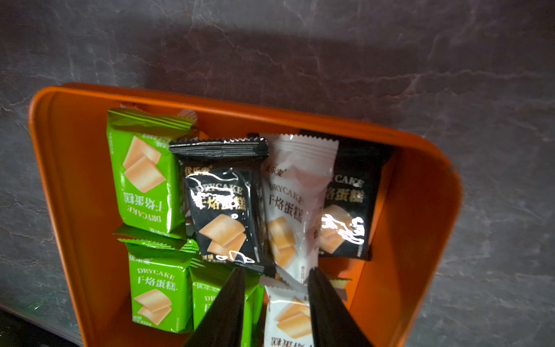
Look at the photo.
Query: Does the white packet seen at [297, 168] show up to the left of the hand in the frame?
Result: no
Query: The black packet seen at [220, 164] must be brought in line with the gripper. Does it move left or right in the image?
Result: right
Query: Looking at the photo, should the gripper move up or down to decrease its distance from the black packet seen at [220, 164]?
Result: up
Query: Can you tell me whether moving the gripper 2 cm forward would leave its fingertips short of the white packet seen at [297, 168]?
Result: yes
Query: If the gripper travels 7 cm the way it's pointing, do its fingertips stop short of the point level with the black packet seen at [220, 164]?
Result: no
